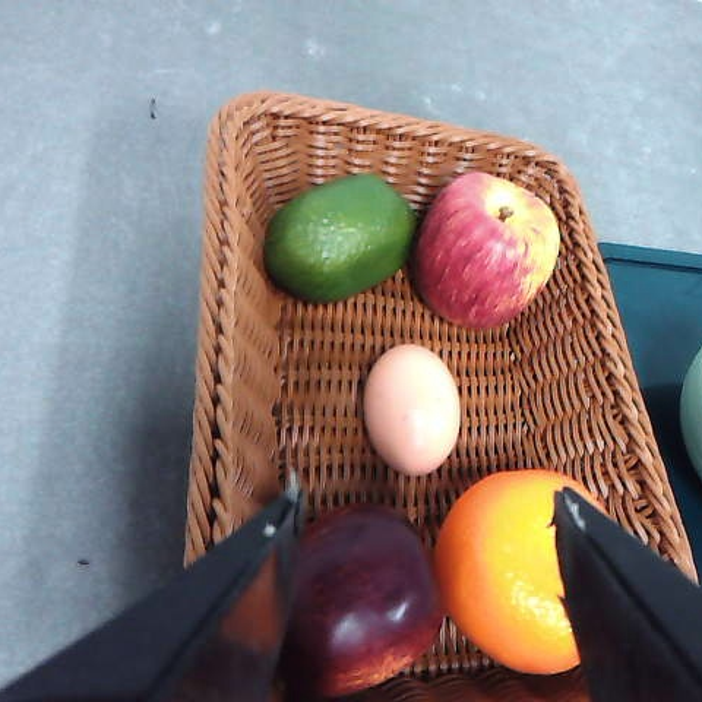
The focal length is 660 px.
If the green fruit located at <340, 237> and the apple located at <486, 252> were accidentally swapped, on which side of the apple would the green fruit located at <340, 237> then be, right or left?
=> Right
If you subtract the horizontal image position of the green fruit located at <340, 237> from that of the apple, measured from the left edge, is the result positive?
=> Yes
